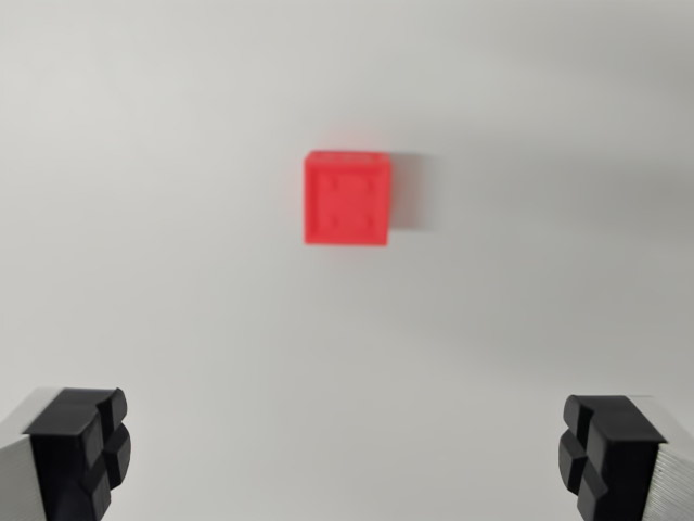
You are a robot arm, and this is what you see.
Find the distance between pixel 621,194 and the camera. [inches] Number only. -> 15.4
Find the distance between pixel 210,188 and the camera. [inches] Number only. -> 15.4
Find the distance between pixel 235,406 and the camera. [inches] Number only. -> 17.3
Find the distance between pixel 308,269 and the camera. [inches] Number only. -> 16.0
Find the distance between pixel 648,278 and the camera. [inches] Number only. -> 16.1
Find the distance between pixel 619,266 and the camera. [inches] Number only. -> 16.0
